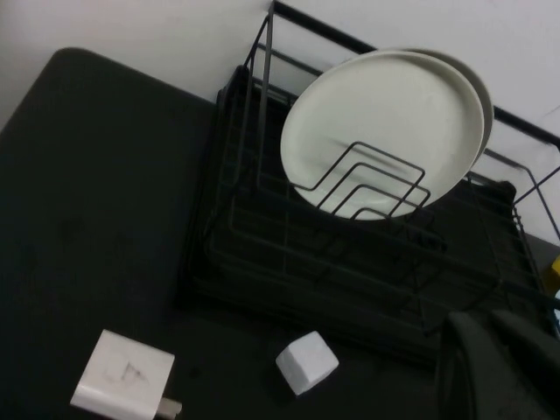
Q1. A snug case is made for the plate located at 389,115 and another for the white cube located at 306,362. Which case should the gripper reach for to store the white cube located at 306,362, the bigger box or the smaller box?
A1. the smaller box

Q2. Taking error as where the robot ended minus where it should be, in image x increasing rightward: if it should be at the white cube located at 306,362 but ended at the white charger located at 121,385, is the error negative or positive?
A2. negative

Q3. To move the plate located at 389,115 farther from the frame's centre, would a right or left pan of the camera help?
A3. left

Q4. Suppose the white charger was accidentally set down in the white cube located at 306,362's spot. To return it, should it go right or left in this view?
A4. left

